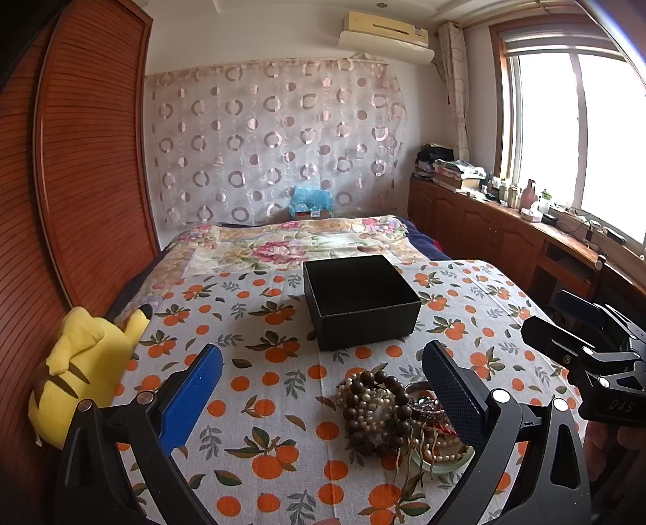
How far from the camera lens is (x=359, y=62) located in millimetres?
1563

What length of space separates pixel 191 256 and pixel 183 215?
1.17 meters

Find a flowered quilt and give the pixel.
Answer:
[291, 246]

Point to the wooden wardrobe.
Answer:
[81,162]

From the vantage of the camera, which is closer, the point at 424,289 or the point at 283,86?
the point at 424,289

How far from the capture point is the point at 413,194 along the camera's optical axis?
2.19 metres

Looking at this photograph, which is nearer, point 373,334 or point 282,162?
point 373,334

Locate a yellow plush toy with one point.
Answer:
[81, 364]

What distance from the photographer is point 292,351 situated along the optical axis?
0.29 meters

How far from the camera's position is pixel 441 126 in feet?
6.38

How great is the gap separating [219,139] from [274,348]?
2040 mm

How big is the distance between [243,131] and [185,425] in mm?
2163

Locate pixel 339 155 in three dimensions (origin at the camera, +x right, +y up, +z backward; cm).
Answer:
(14.9, 104.6, -200.2)

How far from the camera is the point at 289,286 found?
16.17 inches

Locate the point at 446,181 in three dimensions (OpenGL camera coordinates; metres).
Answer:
(0.991, 0.747, -1.711)

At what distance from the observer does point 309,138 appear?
6.196 ft

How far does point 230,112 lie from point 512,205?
2287 millimetres

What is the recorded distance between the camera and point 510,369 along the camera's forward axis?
0.788ft

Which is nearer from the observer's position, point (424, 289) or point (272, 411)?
point (272, 411)

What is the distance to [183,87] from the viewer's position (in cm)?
139.5
